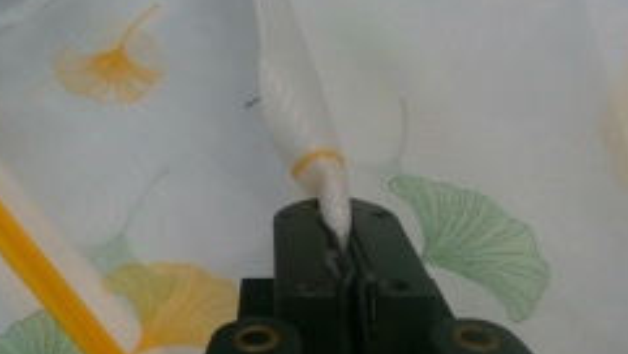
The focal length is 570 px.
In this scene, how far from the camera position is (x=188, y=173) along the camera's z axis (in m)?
0.211

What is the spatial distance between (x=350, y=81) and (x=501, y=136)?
61 millimetres

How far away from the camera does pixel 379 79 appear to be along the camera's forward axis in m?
0.228

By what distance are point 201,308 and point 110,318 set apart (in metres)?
0.031

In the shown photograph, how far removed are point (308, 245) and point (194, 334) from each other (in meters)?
0.095

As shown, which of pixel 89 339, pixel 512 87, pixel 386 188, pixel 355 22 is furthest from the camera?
pixel 355 22

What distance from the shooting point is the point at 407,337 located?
0.263 feet

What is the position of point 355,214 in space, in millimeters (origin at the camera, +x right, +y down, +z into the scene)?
(8, 8, 117)

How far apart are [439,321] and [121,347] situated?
0.416 feet

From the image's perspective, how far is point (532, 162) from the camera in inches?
7.85

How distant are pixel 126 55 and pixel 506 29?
0.532 feet

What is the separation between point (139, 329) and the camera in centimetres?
17.6

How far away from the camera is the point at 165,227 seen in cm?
19.8

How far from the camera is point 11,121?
0.235 meters

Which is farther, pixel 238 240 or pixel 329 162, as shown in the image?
pixel 238 240

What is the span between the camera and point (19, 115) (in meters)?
0.237

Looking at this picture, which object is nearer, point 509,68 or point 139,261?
point 139,261

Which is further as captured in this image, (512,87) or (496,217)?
(512,87)

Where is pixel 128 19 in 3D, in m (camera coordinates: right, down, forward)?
(-0.087, -0.074, 0.266)

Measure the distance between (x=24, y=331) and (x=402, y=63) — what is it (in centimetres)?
17.1

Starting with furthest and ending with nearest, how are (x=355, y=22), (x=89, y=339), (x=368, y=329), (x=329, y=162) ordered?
1. (x=355, y=22)
2. (x=89, y=339)
3. (x=329, y=162)
4. (x=368, y=329)

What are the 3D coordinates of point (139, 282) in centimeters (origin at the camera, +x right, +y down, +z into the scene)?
(-5.9, 3.6, 18.7)

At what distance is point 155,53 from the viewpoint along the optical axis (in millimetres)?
251
